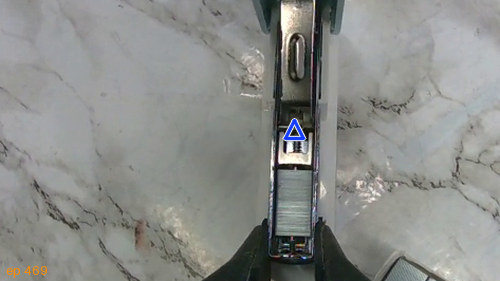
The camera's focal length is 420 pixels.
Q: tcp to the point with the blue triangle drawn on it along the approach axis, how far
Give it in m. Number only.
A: 0.024
